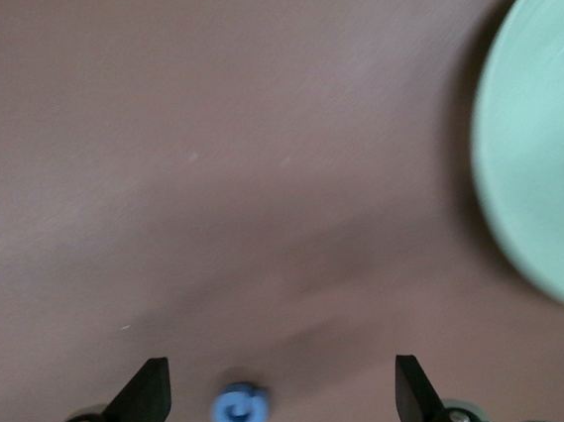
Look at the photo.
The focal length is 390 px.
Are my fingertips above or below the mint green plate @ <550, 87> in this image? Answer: Below.
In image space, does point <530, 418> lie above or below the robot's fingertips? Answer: Below.
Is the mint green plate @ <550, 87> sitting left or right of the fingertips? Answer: Right.
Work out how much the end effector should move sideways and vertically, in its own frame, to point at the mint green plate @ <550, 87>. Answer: 0.136 meters to the right, 0.125 meters up.
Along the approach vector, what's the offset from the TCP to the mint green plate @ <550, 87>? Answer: 0.045 meters.
